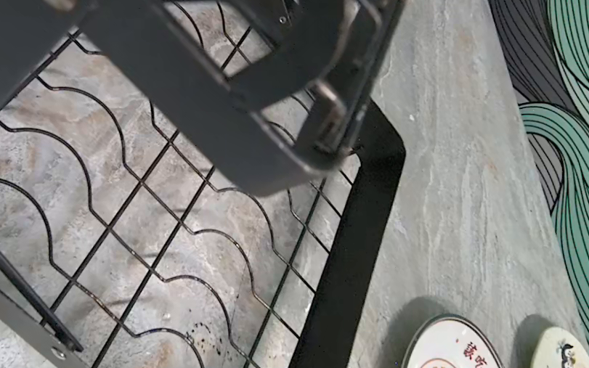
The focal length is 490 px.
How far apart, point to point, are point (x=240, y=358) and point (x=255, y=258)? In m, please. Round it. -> approx. 0.06 m
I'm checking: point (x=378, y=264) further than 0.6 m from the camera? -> no
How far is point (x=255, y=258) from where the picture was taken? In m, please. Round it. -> approx. 0.38 m
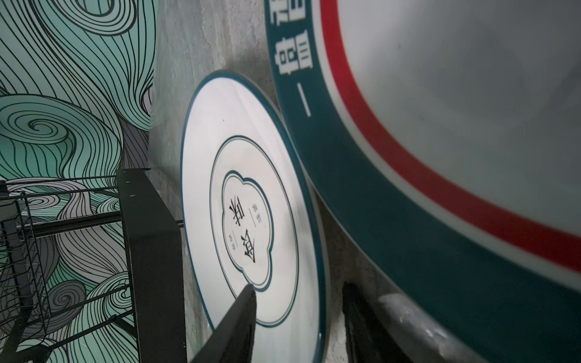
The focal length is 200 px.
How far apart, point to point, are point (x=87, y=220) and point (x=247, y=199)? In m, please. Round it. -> approx. 0.92 m
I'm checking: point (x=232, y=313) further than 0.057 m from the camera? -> yes
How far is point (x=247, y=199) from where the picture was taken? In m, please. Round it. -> approx. 0.15 m
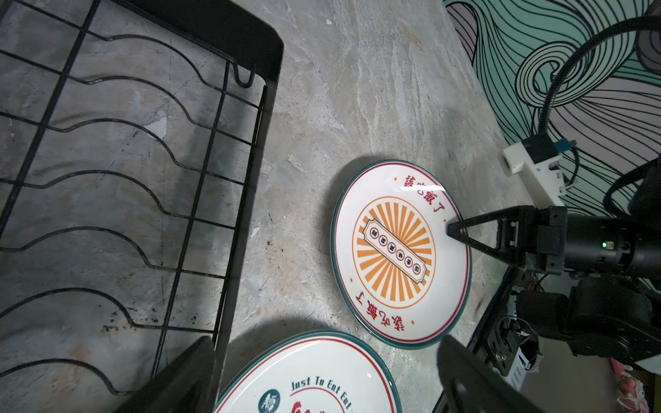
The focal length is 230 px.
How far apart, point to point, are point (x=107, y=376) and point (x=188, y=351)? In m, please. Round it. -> approx. 0.13 m
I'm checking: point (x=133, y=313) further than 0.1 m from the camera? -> yes
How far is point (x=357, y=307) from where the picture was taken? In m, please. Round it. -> approx. 0.24 m
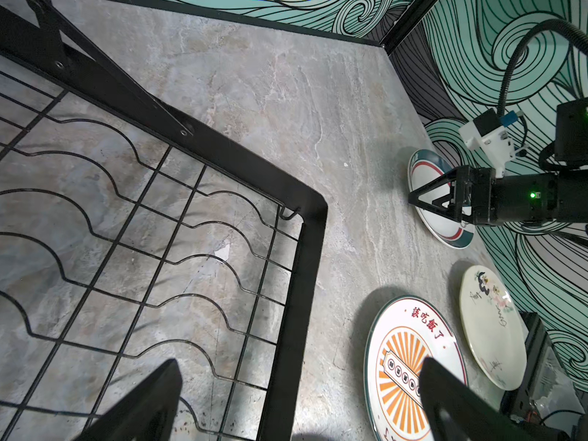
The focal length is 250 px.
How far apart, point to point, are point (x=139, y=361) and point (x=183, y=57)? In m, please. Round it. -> approx. 0.32 m
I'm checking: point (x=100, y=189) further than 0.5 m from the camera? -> no
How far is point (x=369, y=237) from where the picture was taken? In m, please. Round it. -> approx. 0.38 m
